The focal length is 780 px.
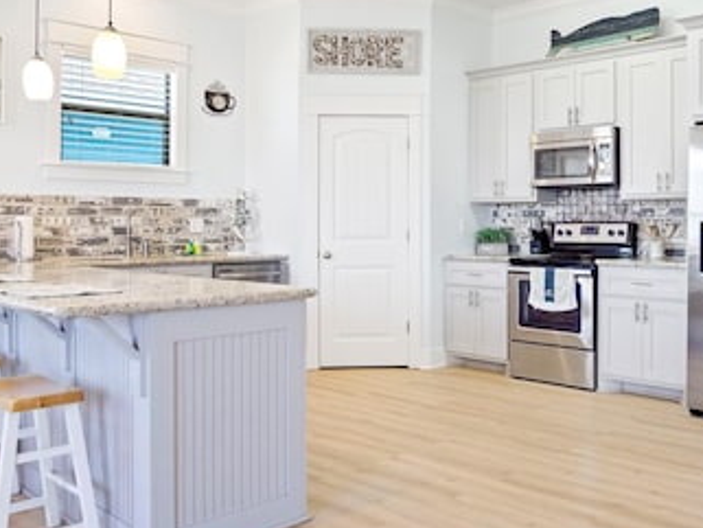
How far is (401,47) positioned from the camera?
19.6 feet

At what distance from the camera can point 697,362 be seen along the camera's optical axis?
4.31 metres

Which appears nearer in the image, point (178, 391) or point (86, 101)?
point (178, 391)

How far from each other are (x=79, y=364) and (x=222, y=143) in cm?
353

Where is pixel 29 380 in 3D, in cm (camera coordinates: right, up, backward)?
(-110, -40, -301)

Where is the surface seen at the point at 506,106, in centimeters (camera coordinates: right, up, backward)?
(122, 124, -593)

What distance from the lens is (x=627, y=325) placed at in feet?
16.1

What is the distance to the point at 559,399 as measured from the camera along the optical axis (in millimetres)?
4895

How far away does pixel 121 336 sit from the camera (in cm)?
272

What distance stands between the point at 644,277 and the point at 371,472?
2283 millimetres

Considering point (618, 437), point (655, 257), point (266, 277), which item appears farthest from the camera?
point (266, 277)

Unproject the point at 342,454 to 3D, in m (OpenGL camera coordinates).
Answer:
(-0.02, -0.92, -3.90)

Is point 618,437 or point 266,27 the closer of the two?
point 618,437

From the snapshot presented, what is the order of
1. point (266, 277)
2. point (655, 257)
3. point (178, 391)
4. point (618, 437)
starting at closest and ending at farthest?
point (178, 391), point (618, 437), point (655, 257), point (266, 277)

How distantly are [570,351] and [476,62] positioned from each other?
2.52 metres

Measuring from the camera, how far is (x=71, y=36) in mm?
5642

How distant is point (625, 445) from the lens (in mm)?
3827

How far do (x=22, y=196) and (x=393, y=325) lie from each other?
2.65 m

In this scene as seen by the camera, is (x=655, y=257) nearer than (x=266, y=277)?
Yes

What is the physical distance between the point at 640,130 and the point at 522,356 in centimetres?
181

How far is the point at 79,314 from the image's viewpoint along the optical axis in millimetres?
2449

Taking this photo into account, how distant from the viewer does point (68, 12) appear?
563 centimetres

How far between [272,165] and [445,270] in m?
1.59
